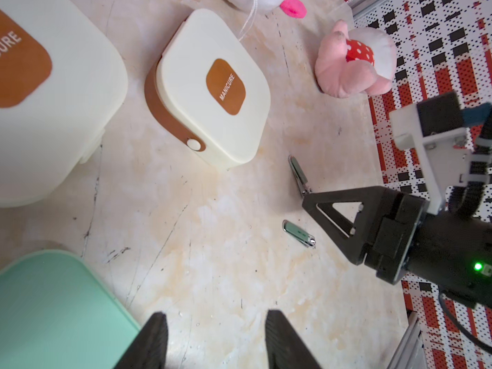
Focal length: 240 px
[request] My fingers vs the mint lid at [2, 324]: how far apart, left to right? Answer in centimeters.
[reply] 9.9 cm left, roughly.
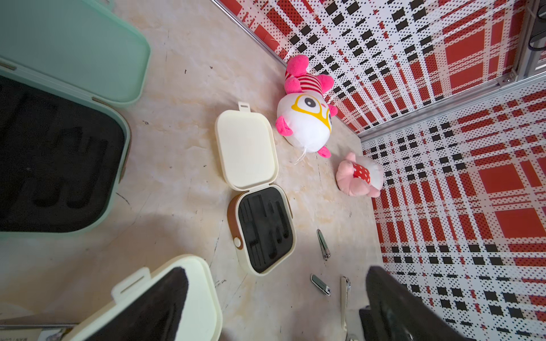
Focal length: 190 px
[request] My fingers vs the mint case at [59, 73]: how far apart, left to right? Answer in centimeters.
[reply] 18.0 cm left, roughly.
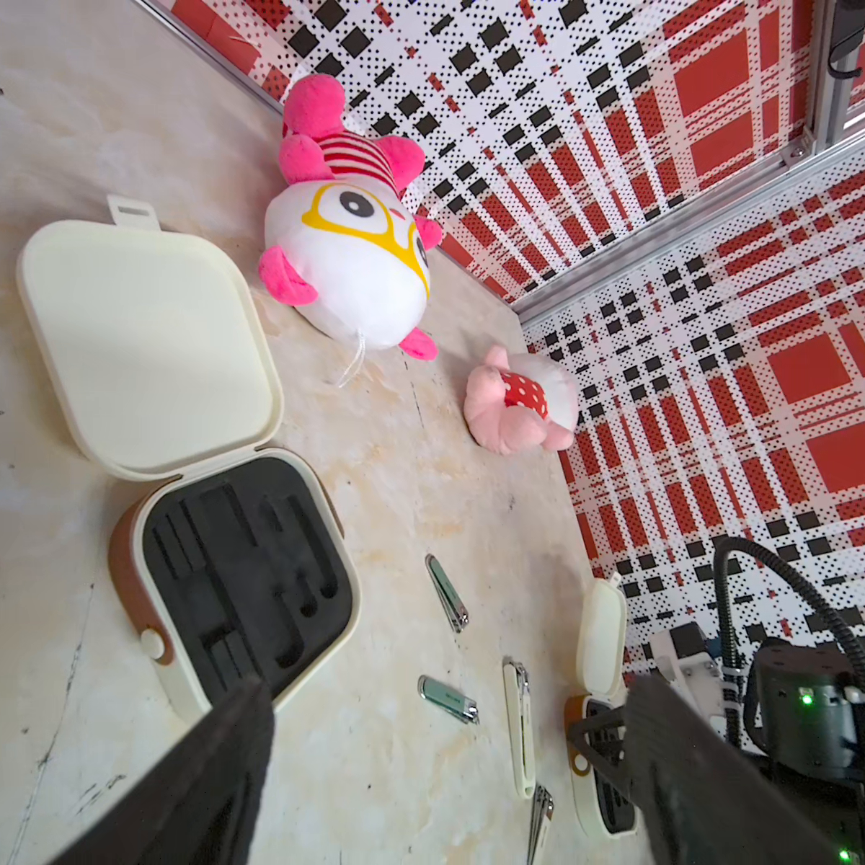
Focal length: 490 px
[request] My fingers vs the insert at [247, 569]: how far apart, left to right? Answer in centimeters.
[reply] 9.4 cm left, roughly.
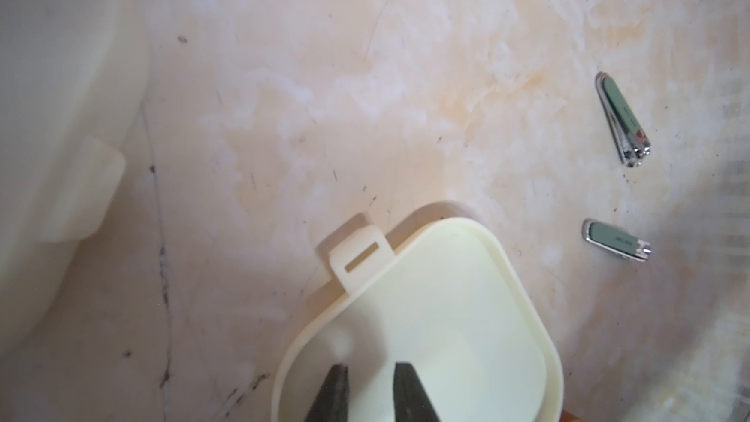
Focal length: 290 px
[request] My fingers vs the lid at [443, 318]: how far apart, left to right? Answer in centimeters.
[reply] 3.0 cm right, roughly.
